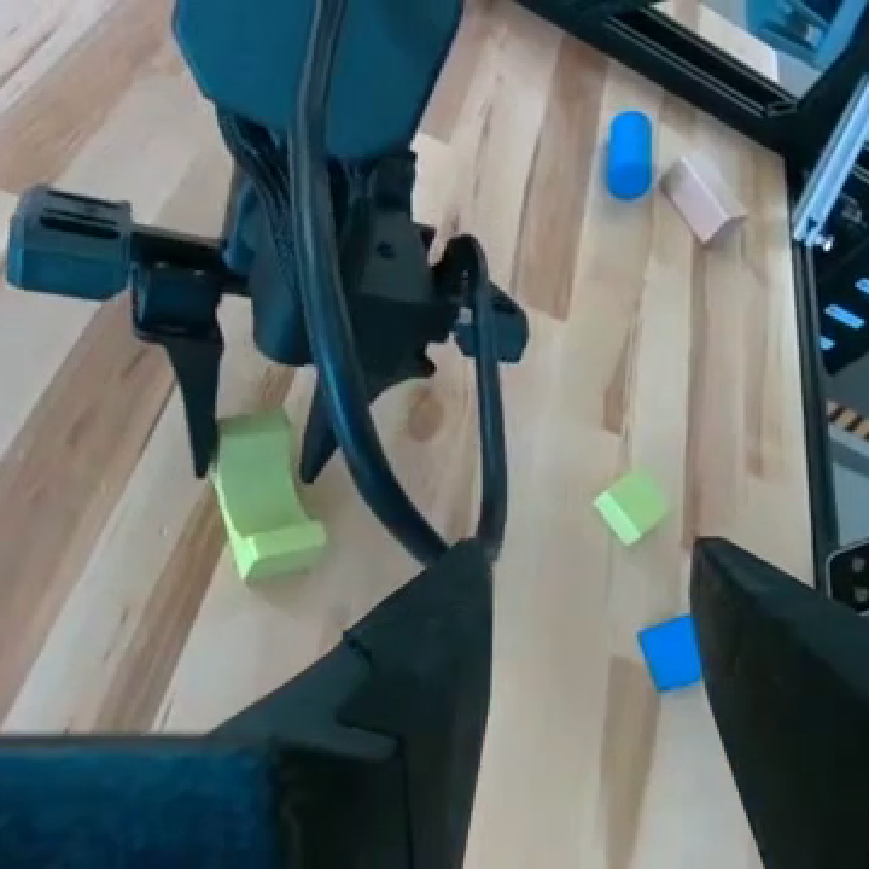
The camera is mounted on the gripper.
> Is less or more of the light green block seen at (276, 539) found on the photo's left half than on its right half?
More
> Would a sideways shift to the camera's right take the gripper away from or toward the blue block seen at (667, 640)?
Toward
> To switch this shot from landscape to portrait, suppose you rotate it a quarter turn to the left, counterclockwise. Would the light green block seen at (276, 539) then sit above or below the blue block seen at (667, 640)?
Below
